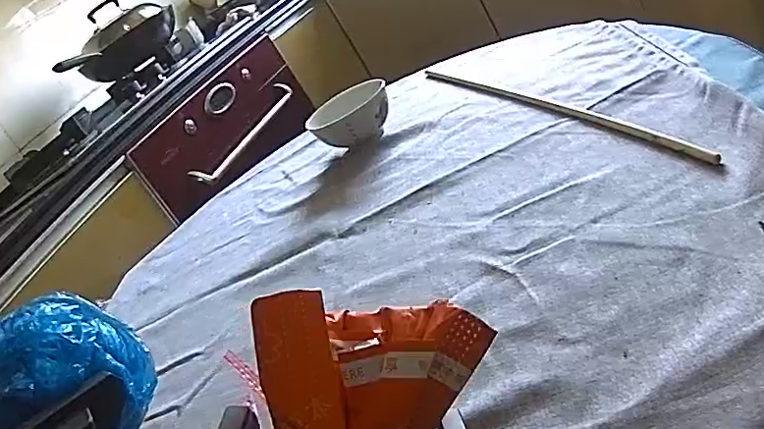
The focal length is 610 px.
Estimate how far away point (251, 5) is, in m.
1.79
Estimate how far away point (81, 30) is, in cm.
164.0
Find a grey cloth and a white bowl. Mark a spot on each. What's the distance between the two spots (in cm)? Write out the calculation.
Grey cloth: pixel (687, 318), depth ≈ 28.9 cm
White bowl: pixel (350, 119), depth ≈ 72.0 cm
Gap in the image plane ≈ 26.9 cm
Depth gap = 72.0 − 28.9 = 43.1 cm
Total distance = √(gap in the image plane² + depth gap²) = √(26.9² + 43.1²) = 50.8 cm
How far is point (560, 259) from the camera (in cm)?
39.0
